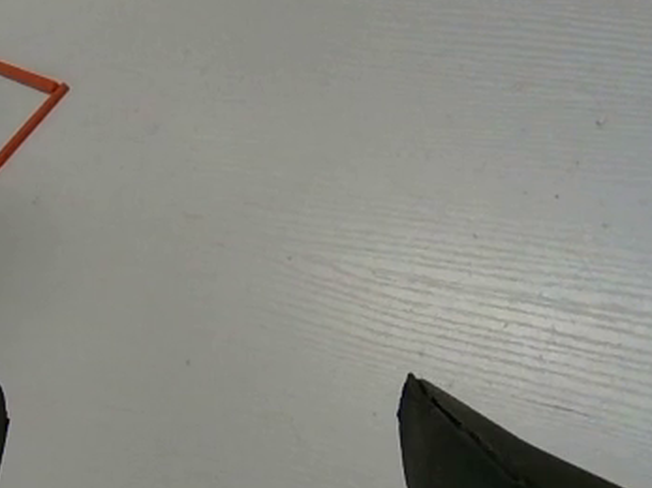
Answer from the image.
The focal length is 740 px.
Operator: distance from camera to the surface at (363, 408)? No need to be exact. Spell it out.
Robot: Thirteen inches
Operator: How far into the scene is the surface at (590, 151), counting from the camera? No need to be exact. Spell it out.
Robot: Fourteen inches
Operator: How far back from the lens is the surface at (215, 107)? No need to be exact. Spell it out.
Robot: Sixteen inches
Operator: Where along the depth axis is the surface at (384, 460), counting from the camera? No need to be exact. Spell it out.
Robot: Twelve inches
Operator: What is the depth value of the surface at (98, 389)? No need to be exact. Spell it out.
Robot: Fourteen inches
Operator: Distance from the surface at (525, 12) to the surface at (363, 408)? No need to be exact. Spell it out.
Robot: Eight inches
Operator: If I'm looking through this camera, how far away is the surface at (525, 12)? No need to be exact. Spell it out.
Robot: Fifteen inches
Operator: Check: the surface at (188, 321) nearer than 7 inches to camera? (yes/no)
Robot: No
